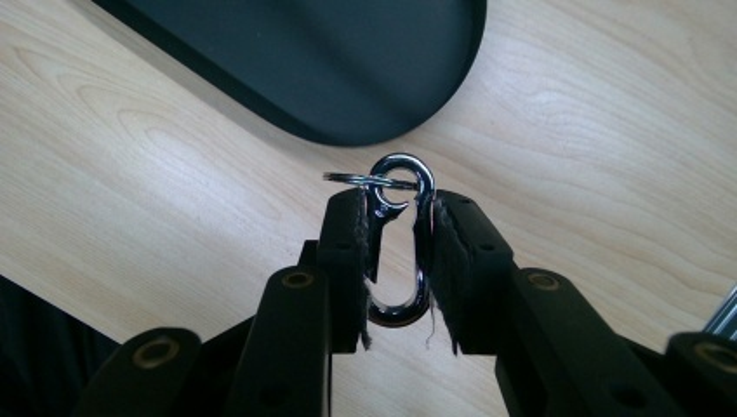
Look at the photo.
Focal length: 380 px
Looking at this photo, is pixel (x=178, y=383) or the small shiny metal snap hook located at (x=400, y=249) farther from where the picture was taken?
the small shiny metal snap hook located at (x=400, y=249)
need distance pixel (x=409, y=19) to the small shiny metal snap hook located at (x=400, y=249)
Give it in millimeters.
143 millimeters
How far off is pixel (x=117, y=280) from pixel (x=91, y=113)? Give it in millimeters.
111 millimeters
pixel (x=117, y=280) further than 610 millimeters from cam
no
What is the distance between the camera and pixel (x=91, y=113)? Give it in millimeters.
243 millimeters
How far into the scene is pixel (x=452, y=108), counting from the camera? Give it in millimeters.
236 millimeters
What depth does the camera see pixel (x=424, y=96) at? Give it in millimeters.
235 millimeters
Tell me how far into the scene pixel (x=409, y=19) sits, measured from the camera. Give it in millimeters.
230 millimeters
